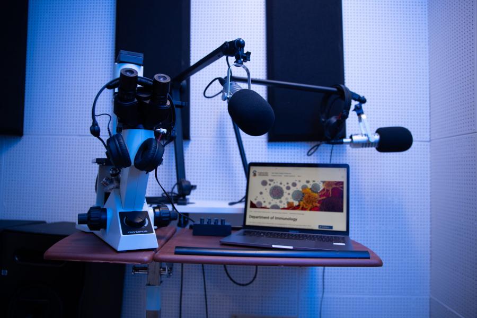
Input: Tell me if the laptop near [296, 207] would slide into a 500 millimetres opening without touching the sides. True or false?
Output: true
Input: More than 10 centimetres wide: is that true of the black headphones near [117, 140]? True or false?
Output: true
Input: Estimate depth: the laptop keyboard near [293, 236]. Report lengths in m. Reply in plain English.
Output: The distance from the camera to the laptop keyboard near [293, 236] is 1.018 metres.
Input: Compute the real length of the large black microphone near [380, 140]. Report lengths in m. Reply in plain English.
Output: Along its longest axis, the large black microphone near [380, 140] measures 0.274 metres.
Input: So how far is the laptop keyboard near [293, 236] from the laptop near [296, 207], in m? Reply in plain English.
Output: distance from the laptop keyboard near [293, 236] to the laptop near [296, 207] is roughly 0.115 metres
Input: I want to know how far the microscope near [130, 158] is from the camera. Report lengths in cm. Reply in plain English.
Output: The distance between the lens and the microscope near [130, 158] is 80.6 centimetres.
